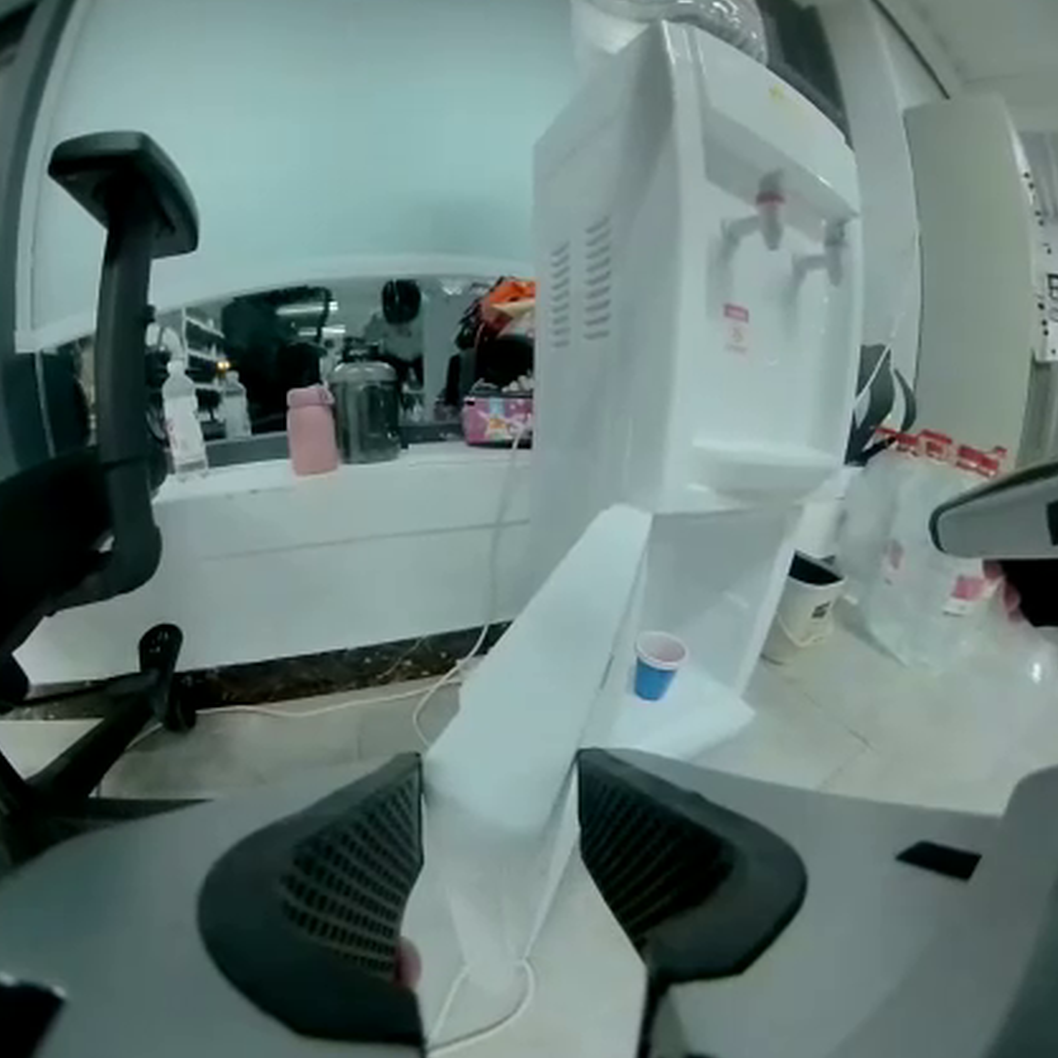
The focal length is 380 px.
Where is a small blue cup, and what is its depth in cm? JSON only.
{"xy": [658, 668], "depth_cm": 47.3}
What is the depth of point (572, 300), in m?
0.353
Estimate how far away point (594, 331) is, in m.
0.328
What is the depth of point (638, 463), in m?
0.303
